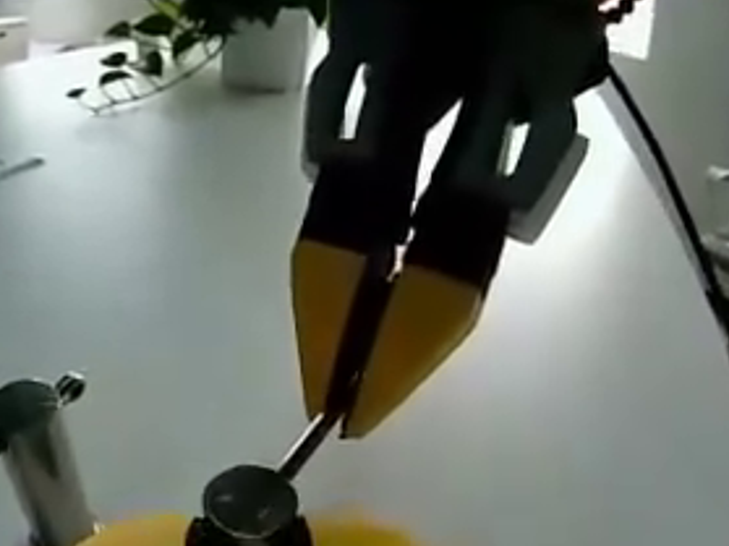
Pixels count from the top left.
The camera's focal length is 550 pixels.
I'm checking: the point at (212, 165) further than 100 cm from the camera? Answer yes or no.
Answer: no
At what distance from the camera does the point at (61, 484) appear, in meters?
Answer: 0.122 m from the camera.
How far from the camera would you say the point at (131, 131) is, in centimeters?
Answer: I'd say 54.2 cm.
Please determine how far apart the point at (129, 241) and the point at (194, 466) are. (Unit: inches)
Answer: Roughly 7.4 in.
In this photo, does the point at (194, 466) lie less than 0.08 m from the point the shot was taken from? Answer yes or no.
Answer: no
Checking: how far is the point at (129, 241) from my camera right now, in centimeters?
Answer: The point at (129, 241) sits about 32.7 cm away.
